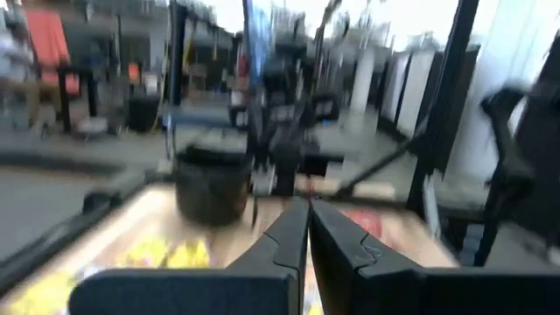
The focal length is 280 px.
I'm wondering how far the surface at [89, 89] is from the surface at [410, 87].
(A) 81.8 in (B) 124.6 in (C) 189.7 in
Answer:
(C) 189.7 in
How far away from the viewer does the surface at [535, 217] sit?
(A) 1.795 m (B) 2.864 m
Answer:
(A) 1.795 m
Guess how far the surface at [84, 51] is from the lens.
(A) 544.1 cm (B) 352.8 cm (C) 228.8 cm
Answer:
(B) 352.8 cm
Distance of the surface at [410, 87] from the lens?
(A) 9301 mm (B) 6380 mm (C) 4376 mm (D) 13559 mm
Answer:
(C) 4376 mm
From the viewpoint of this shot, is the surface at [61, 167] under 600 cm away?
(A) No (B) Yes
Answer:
(B) Yes
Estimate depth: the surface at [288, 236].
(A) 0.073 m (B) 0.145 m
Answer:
(A) 0.073 m
